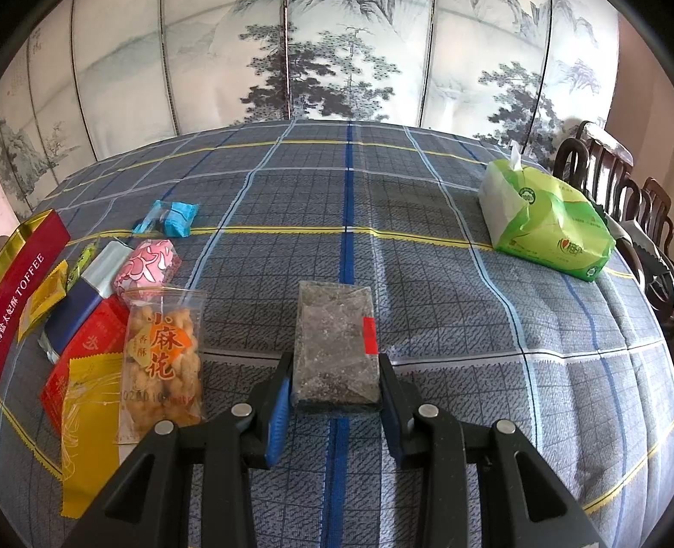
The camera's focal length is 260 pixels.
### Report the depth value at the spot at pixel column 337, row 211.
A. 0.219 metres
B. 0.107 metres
A

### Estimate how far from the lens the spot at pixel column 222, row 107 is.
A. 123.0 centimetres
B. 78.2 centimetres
B

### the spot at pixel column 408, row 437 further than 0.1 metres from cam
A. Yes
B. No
B

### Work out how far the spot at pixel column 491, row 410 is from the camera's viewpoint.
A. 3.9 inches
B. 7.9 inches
A

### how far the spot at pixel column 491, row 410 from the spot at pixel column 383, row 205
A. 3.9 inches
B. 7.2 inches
B

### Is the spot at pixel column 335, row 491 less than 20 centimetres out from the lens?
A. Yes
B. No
A

